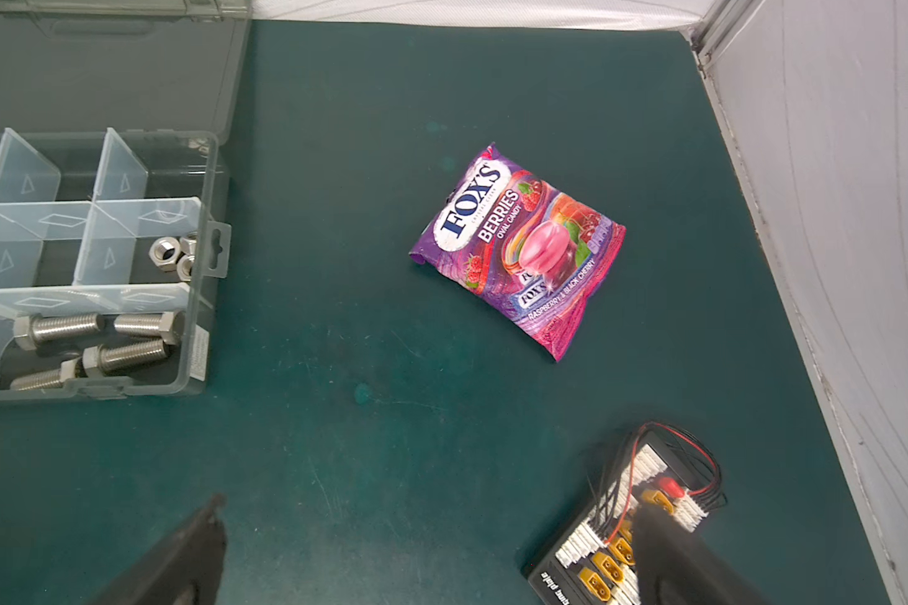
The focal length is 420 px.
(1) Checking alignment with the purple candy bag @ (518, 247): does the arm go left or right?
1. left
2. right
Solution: 2
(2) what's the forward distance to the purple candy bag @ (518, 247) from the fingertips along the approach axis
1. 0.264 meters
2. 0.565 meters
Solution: 1
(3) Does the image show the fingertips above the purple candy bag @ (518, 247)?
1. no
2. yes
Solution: 1
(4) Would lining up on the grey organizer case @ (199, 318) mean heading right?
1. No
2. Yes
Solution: 1
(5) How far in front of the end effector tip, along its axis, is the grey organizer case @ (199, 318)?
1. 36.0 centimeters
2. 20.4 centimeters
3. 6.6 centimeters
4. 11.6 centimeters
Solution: 2
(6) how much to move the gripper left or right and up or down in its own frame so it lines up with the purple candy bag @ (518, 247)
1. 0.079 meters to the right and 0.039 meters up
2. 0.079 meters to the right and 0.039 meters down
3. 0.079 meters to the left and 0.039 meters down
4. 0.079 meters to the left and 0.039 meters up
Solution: 2
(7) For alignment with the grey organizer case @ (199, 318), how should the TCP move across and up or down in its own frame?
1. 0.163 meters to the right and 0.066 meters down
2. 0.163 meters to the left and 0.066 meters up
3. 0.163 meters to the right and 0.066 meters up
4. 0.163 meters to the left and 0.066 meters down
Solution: 4
